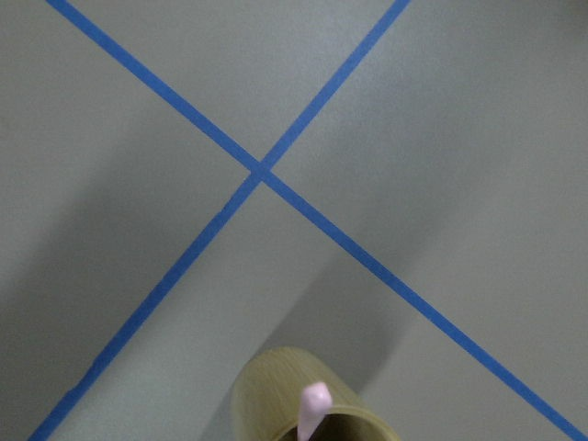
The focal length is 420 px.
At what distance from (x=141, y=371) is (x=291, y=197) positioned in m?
0.168

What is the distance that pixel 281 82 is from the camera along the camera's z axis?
0.337 meters

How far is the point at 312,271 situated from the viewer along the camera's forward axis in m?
0.333

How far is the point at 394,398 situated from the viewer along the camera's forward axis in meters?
0.339

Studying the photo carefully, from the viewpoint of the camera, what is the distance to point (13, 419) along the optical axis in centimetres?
28.8

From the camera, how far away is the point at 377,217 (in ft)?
1.132

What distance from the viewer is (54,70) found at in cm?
30.7

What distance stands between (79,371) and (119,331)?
0.038 meters

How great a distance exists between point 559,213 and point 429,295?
0.474 ft

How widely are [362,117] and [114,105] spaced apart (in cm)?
19.1

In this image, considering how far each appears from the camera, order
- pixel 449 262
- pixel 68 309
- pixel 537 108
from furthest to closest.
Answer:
1. pixel 537 108
2. pixel 449 262
3. pixel 68 309

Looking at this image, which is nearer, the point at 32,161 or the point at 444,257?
the point at 32,161

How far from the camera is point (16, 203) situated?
29.7 cm

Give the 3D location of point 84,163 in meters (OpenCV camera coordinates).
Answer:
(-0.152, -0.041, 0.307)

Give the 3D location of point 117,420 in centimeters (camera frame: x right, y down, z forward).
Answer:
(-12.6, 14.3, 30.1)

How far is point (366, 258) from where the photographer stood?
1.120 ft

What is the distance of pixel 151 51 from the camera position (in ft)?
1.049

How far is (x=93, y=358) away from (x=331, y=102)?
10.33 inches

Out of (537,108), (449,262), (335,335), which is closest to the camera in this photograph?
(335,335)

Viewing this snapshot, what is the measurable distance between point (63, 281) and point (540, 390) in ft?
1.288

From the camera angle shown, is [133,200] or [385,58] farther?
[385,58]

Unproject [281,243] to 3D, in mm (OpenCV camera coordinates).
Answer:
(-10, 19, 330)

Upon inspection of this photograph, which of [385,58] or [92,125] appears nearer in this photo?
[92,125]
